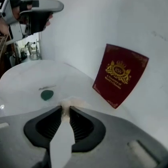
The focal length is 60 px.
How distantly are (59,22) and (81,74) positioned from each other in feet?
2.27

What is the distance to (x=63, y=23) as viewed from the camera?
421 mm

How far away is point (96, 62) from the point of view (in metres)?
0.35

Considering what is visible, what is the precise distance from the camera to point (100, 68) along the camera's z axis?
0.28 meters

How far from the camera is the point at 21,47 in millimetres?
1816

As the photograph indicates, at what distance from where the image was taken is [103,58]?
24.9 centimetres

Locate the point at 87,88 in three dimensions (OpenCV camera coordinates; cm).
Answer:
(1.6, 2.3, 33.3)

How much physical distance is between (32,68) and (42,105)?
38.2cm

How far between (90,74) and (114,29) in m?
0.29

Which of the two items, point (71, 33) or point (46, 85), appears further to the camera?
point (71, 33)

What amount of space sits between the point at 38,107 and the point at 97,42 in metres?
0.42

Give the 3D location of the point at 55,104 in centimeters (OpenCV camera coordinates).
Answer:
(-10.6, 8.2, 21.4)

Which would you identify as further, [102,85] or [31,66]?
[31,66]

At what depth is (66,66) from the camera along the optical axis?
1.618 feet

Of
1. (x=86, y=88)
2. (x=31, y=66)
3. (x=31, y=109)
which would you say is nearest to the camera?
(x=31, y=109)

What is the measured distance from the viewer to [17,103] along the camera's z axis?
0.489 feet

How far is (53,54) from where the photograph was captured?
0.86 metres

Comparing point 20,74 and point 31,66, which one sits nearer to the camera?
point 20,74

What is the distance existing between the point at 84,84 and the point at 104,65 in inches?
5.96

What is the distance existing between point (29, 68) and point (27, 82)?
0.21 m

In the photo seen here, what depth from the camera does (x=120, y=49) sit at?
0.610 ft

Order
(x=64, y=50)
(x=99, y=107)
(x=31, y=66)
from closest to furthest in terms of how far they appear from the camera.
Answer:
(x=99, y=107) → (x=31, y=66) → (x=64, y=50)

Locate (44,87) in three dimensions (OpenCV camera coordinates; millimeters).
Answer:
(-198, 20, 262)
